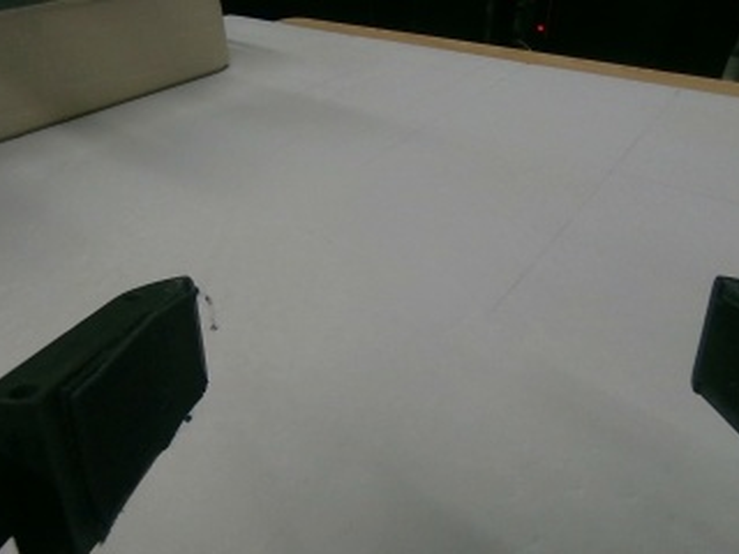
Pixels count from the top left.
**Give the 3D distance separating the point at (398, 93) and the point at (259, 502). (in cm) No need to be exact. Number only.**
32

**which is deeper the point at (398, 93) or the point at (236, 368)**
point at (398, 93)

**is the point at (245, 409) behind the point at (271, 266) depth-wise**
Nope.

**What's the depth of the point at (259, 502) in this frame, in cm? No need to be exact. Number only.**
14

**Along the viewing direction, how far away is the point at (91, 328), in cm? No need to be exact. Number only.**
7

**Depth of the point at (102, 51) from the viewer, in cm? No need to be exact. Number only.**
37

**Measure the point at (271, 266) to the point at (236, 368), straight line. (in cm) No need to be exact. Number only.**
6

